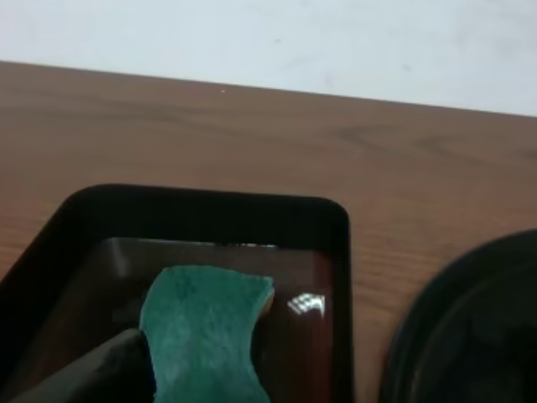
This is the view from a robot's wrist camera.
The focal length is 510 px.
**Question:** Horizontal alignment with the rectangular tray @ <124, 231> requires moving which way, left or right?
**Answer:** left

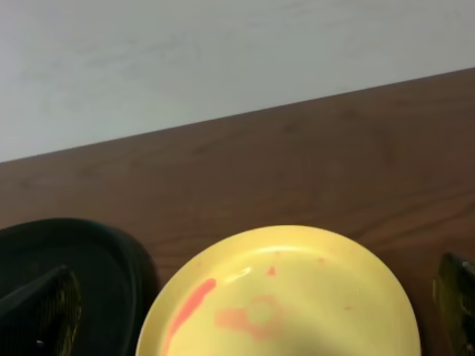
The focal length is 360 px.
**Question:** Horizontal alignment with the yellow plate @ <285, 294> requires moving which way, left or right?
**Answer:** right

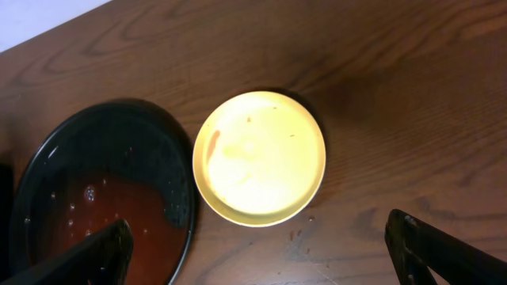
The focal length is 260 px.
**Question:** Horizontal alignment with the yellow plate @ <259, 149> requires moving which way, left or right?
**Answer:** right

